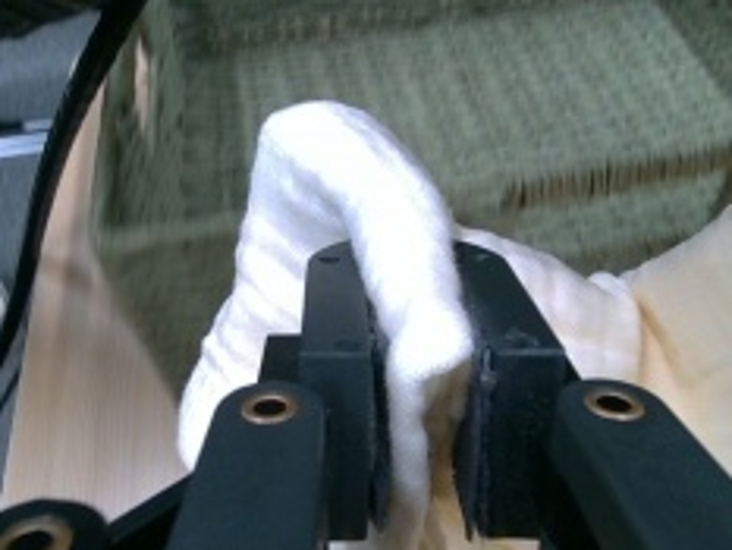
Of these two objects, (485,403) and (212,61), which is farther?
(212,61)

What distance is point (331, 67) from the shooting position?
0.444 metres

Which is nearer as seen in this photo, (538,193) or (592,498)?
(592,498)

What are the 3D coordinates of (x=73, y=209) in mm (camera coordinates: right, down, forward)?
(-167, -38, 383)

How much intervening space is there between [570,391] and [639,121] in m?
0.380

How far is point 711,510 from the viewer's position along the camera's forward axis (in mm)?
56

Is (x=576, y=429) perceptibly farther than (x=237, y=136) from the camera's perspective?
No

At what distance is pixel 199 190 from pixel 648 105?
0.899 feet

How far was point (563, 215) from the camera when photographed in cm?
25.2

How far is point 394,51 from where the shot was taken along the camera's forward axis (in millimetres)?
451

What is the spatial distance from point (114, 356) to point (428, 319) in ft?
0.931

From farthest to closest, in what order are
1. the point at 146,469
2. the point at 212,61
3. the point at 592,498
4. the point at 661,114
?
the point at 212,61 > the point at 661,114 > the point at 146,469 > the point at 592,498

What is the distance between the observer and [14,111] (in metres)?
1.364

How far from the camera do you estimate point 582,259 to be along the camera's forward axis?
278mm

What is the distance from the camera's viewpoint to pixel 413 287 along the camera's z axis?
8.6 cm

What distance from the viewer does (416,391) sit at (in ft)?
0.255

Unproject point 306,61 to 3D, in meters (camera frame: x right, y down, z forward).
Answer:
(-0.040, -0.142, 0.447)

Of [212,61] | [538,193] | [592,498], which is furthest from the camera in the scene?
[212,61]

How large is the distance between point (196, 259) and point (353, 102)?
224 mm

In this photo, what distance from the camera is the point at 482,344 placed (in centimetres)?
7.7

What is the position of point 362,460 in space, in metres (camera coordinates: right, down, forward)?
(0.000, 0.020, 0.075)

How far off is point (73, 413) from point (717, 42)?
44.4cm
